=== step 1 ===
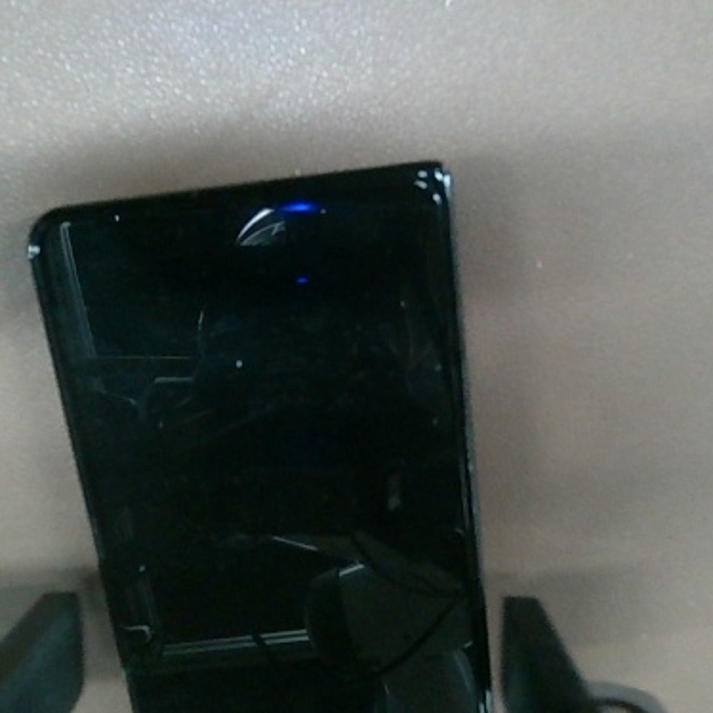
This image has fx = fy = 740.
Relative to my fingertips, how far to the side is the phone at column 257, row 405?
0.5 centimetres to the left.
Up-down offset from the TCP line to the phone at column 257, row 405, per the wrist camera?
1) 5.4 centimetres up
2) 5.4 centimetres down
1
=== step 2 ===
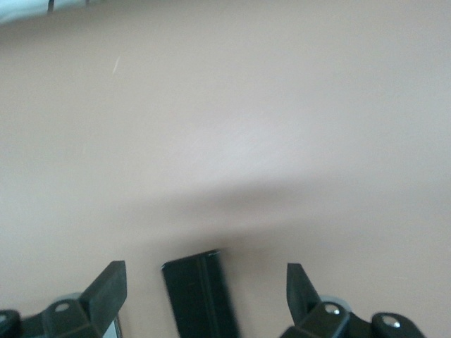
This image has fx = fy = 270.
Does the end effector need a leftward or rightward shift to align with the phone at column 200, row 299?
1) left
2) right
1
